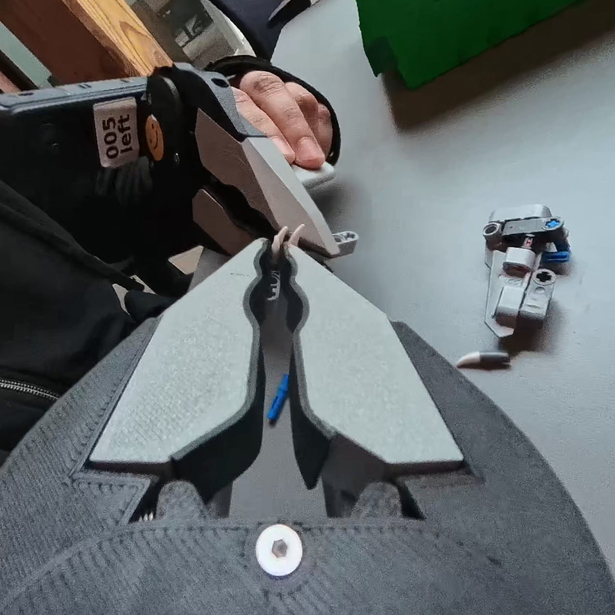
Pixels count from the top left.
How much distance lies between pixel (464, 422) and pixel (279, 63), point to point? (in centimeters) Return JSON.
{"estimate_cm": 59.0}

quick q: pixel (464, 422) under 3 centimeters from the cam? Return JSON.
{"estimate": false}

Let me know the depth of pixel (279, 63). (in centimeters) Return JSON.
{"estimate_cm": 52.9}

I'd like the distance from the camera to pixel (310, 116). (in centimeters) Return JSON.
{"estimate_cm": 22.4}

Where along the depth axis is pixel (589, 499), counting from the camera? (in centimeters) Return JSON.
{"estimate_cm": 12.7}

